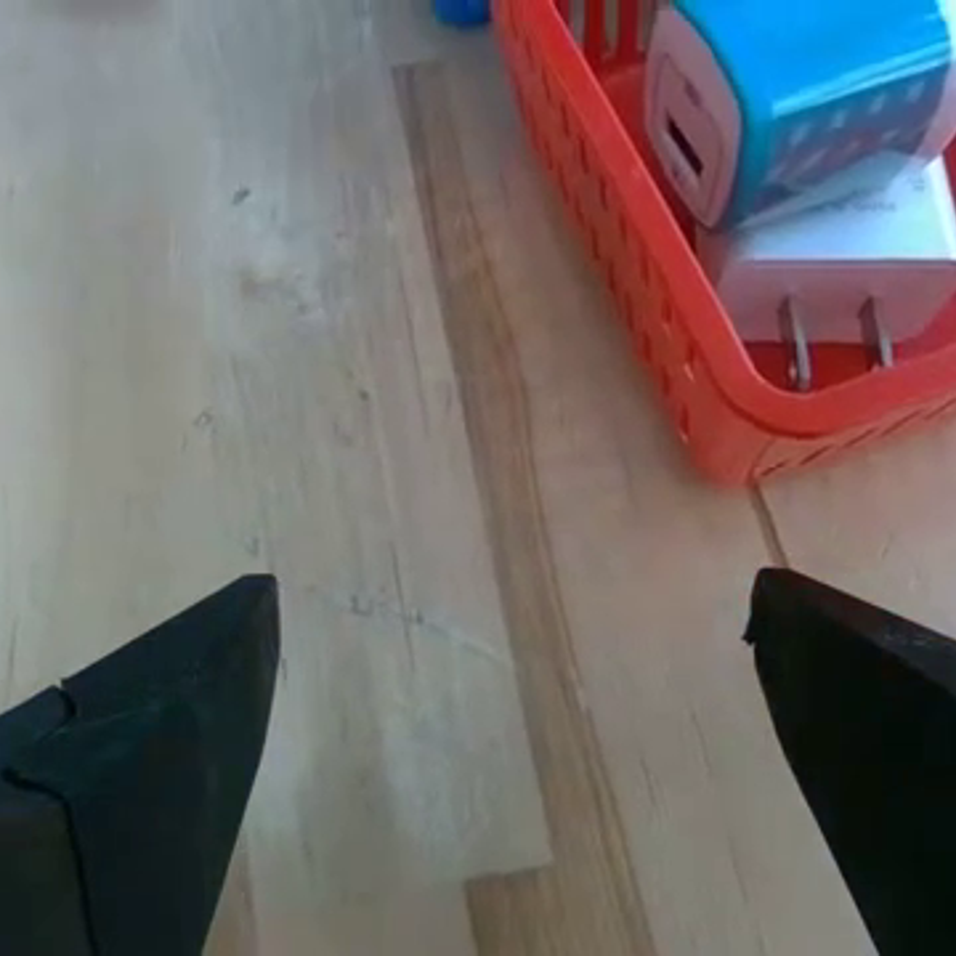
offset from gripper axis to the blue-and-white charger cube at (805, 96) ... right by 3.3 cm, up by 6.3 cm
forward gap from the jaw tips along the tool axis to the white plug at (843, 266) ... 3.5 cm
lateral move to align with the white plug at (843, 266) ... right by 4.7 cm
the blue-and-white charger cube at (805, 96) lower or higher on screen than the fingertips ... higher
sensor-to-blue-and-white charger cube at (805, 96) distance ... 10.7 cm
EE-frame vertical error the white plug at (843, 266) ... up by 4.0 cm
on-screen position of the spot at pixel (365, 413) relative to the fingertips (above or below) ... above
